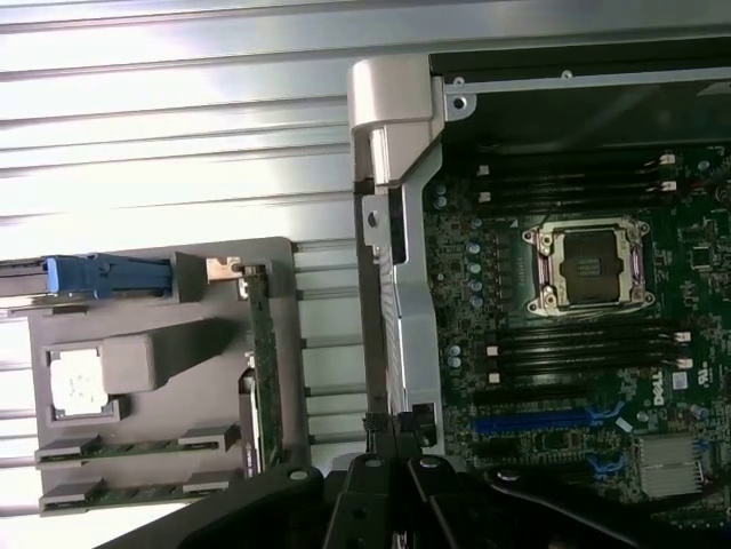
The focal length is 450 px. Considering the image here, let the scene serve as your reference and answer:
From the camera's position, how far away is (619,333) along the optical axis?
351 millimetres

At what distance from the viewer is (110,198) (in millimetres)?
369

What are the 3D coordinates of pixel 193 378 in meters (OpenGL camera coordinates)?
(-0.137, -0.078, -0.360)

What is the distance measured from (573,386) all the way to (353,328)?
0.180 meters

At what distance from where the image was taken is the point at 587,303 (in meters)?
0.351

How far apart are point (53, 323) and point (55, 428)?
0.278 feet

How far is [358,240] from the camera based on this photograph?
1.162 feet

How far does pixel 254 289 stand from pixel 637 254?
293 mm

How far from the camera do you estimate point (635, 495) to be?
1.159 feet

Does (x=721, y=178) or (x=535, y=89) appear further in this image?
(x=721, y=178)

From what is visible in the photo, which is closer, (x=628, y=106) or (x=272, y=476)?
(x=272, y=476)

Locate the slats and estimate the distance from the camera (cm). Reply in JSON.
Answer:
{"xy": [173, 103], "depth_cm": 37.0}

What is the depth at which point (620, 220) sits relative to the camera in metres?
0.353

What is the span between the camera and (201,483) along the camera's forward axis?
0.342m

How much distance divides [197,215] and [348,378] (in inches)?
7.19

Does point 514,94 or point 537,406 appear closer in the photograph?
point 514,94

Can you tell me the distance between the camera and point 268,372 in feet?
1.034

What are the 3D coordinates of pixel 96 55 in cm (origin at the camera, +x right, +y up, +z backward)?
(-22.3, 18.7, -37.0)
